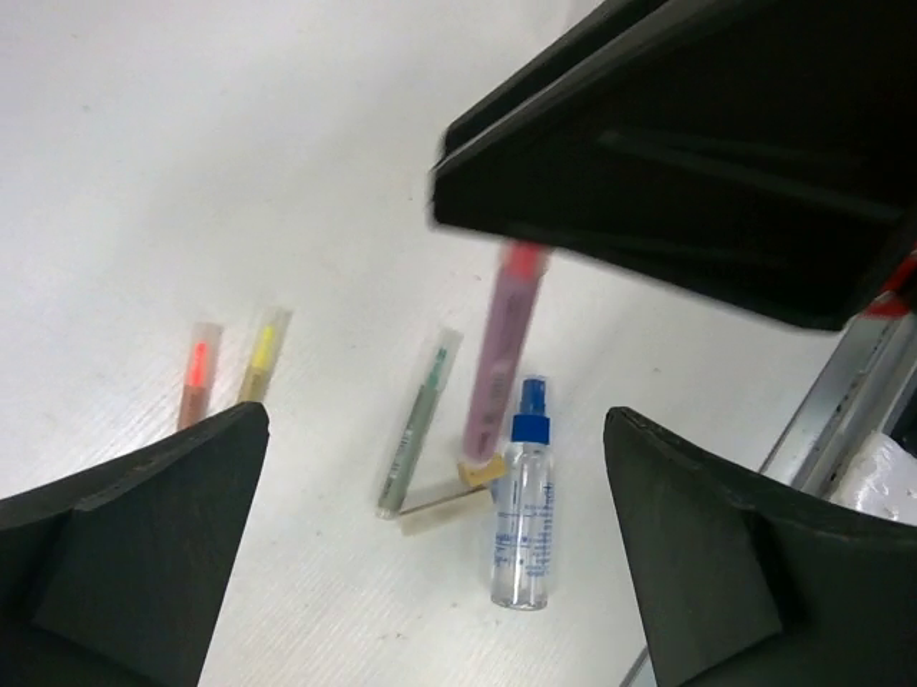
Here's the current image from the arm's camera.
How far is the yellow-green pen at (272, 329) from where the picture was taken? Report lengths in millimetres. 336 millimetres from the camera.
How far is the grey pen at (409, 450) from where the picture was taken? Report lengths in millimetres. 329 millimetres from the camera.
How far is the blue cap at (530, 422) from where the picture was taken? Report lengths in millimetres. 324 millimetres from the camera.
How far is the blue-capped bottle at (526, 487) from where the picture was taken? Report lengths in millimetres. 316 millimetres from the camera.
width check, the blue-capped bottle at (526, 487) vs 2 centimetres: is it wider yes
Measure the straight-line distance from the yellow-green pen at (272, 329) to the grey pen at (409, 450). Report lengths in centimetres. Just about 10.9 centimetres.
